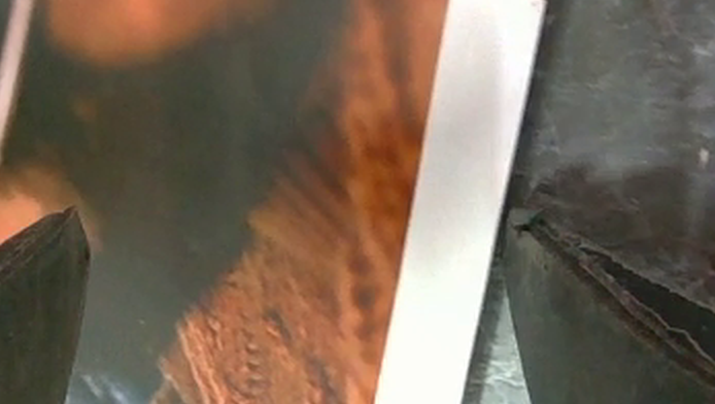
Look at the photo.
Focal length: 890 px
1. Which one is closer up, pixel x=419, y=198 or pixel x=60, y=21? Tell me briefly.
Closer: pixel x=419, y=198
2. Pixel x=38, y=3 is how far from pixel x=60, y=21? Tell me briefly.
Approximately 0.009 m.
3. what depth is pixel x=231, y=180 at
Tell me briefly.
0.189 m.
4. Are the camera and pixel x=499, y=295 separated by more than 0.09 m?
Yes.
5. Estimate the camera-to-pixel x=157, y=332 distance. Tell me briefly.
Pixel x=157, y=332 sits about 0.210 m away.
